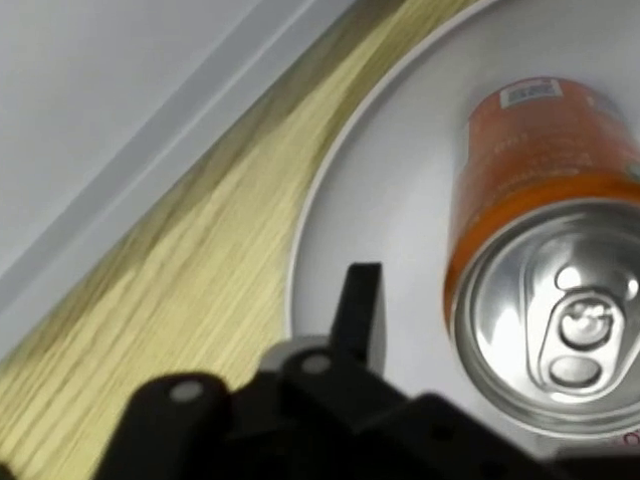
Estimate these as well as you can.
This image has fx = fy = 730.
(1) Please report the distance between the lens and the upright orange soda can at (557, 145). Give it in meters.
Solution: I'd say 0.156 meters.
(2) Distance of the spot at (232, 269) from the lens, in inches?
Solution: Depth: 10.7 inches.
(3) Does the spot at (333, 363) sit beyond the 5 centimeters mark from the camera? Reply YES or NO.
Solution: YES
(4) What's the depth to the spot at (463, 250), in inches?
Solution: Looks like 5.7 inches.
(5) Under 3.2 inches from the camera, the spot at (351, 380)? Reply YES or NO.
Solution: NO
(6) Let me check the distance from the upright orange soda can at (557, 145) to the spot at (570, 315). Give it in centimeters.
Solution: 4.0 centimeters or so.
